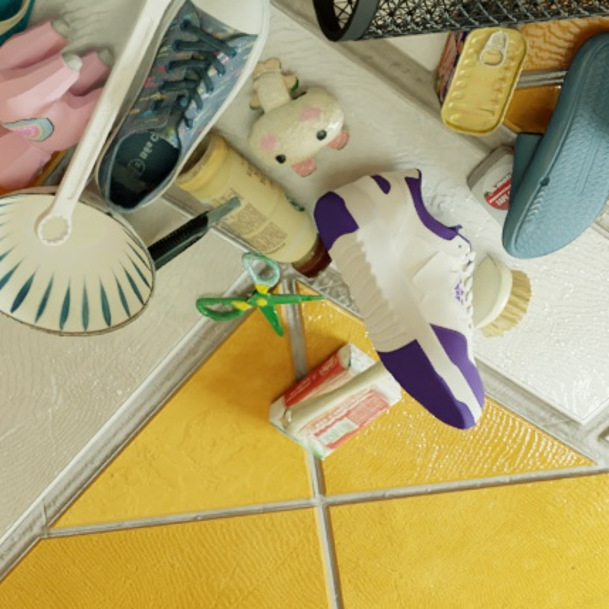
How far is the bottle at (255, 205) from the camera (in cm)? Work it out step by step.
Opposite edges: (190, 155), (324, 268)
True size across the line of sight ~ 15.5 cm
Size in the image = sqrt((324 - 190)**2 + (268 - 155)**2) = 175 px
Focal length ~ 1300 px
Distance = focal length * true size / size in the image = 1300 * 15.5 / 175 = 115.1 cm
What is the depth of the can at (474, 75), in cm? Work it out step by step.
Opposite edges: (482, 27), (482, 135)
True size across the line of sight ~ 9.0 cm
Size in the image = 135 - 27 = 108 px
Distance = focal length * true size / size in the image = 1300 * 9.0 / 108 = 108.3 cm
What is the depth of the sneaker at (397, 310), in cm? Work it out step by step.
Opposite edges: (358, 178), (476, 423)
True size across the line of sight ~ 24.2 cm
Size in the image = sqrt((476 - 358)**2 + (423 - 178)**2) = 272 px
Distance = focal length * true size / size in the image = 1300 * 24.2 / 272 = 115.7 cm
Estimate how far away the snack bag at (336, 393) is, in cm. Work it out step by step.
Opposite edges: (289, 438), (379, 365)
True size across the line of sight ~ 11.5 cm
Size in the image = sqrt((379 - 289)**2 + (438 - 365)**2) = 116 px
Distance = focal length * true size / size in the image = 1300 * 11.5 / 116 = 128.9 cm
